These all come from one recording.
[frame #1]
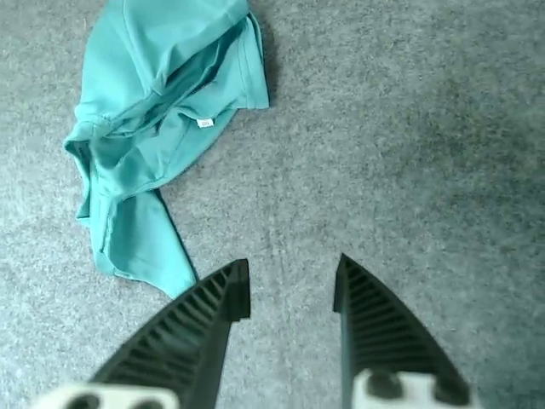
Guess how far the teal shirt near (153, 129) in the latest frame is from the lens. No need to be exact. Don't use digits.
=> Two hundred eighty-four millimetres.
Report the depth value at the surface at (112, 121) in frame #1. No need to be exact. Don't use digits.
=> Two hundred seventy-one millimetres.
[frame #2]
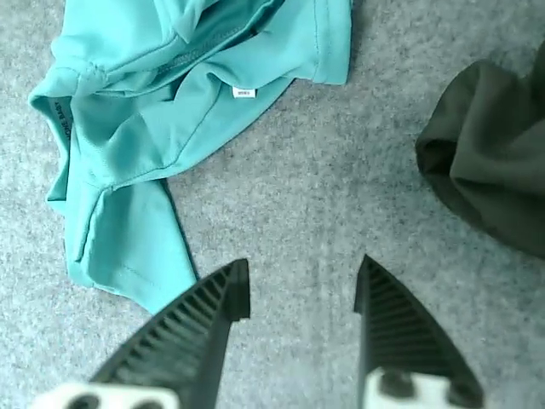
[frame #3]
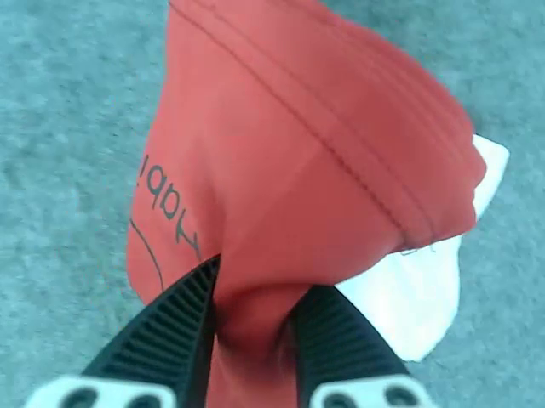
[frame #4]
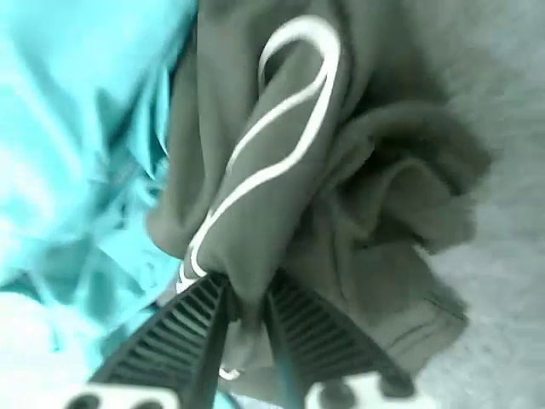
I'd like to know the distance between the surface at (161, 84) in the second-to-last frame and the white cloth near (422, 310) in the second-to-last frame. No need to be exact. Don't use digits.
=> Two hundred twenty-three millimetres.
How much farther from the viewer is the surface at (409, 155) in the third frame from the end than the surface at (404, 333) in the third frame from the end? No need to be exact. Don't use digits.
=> One hundred four millimetres.
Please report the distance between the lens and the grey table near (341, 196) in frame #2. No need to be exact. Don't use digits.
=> Two hundred five millimetres.
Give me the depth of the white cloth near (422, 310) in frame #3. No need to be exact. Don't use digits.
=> Two hundred thirty-seven millimetres.
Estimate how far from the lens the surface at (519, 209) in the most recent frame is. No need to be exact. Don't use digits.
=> One hundred fifty-eight millimetres.
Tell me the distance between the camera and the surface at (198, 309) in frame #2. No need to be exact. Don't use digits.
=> One hundred six millimetres.
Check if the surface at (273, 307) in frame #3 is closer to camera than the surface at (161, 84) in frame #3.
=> Yes.
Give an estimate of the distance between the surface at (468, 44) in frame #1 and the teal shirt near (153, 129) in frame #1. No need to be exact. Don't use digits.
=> Two hundred sixteen millimetres.
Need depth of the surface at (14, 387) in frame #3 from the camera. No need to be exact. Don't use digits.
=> Two hundred sixty-four millimetres.
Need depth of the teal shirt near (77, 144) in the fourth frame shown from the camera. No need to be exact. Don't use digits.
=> One hundred sixty-four millimetres.
